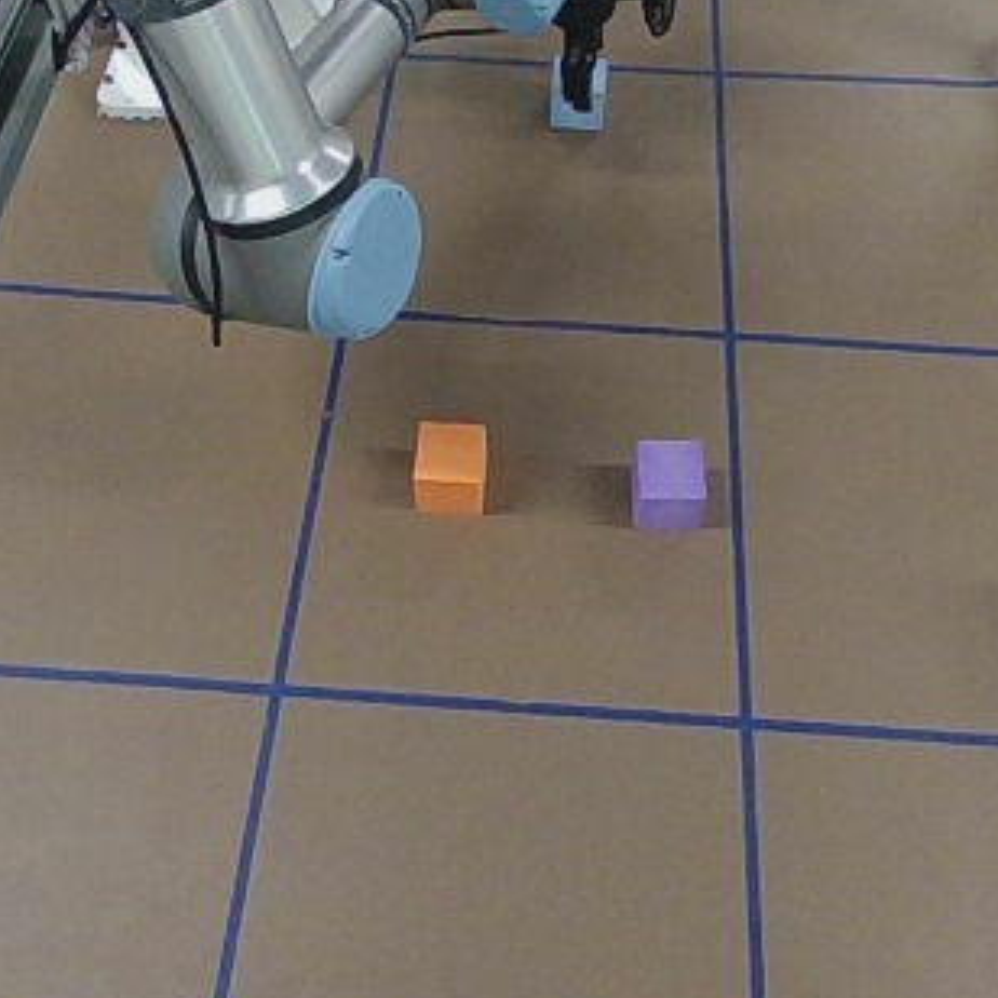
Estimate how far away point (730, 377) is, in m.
1.204
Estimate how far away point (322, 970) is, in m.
0.898
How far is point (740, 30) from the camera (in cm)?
150.9
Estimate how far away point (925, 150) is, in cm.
138.8
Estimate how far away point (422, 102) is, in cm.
143.6
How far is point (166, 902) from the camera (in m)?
0.925
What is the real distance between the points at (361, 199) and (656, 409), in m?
0.473
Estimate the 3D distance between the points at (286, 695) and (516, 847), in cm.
23.0
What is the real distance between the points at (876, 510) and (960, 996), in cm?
40.5
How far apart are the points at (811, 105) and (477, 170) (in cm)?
41.4
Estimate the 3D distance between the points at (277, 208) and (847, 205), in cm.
76.5
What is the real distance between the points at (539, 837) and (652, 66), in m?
0.912
